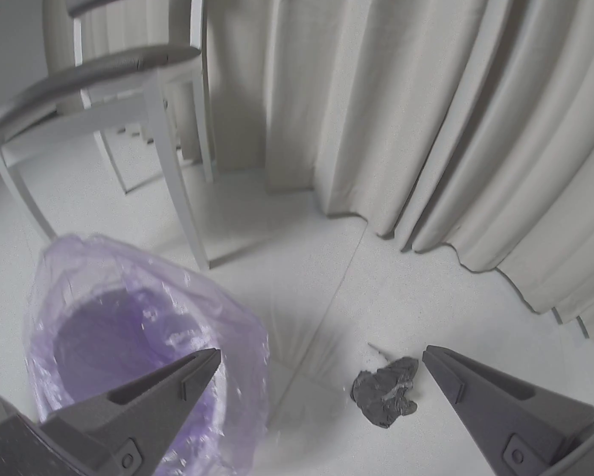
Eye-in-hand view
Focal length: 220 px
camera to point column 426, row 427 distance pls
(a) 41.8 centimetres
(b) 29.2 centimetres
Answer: b
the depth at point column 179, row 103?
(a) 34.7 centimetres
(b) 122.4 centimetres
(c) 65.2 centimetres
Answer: c
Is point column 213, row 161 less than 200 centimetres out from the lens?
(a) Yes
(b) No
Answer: a
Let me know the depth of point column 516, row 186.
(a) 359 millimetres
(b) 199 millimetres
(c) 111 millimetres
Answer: a
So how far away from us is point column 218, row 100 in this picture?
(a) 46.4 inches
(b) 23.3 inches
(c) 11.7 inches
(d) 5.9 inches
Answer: b
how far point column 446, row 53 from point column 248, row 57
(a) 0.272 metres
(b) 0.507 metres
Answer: b
